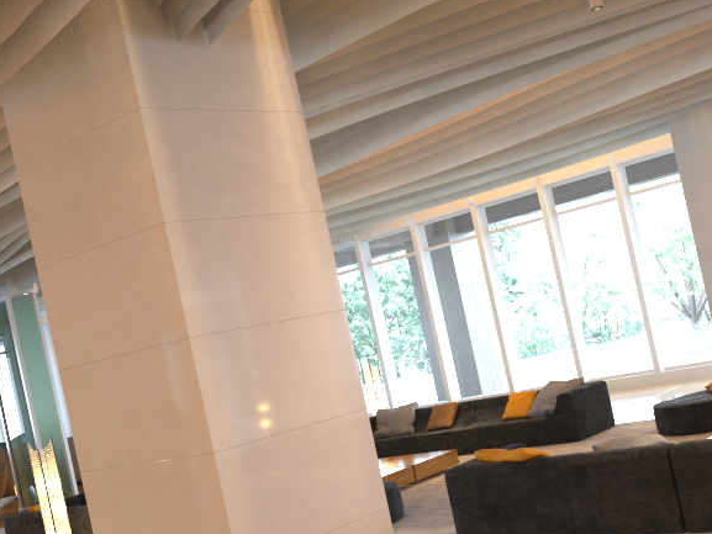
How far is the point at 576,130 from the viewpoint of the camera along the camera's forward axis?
13392 millimetres

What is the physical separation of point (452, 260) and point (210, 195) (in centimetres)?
1345

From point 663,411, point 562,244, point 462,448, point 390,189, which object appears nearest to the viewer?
point 663,411

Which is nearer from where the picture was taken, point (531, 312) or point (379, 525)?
point (379, 525)

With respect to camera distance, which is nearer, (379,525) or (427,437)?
(379,525)

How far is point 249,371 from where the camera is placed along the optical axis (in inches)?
240

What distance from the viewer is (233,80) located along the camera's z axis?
6.47 m

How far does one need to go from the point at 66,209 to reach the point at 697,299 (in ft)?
39.7

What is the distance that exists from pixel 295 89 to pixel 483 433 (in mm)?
7223

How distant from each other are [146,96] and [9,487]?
49.4ft

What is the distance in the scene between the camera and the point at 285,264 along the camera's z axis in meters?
6.47

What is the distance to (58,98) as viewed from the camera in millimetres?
6378

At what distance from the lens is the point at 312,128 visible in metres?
9.75

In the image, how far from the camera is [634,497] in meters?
7.04

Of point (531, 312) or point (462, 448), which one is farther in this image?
point (531, 312)

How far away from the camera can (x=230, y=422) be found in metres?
5.91

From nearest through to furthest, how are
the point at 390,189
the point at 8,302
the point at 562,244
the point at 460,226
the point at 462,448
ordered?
the point at 462,448 → the point at 390,189 → the point at 8,302 → the point at 562,244 → the point at 460,226

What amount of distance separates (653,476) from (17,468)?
476 inches

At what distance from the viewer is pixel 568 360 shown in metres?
18.0

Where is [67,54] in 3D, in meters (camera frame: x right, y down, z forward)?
(-1.62, -1.19, 6.29)

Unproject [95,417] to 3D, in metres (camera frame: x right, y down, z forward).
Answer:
(-1.52, 0.88, 6.45)

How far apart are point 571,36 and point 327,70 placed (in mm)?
1877

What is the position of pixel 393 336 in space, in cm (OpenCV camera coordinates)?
(70, 130, 2042)
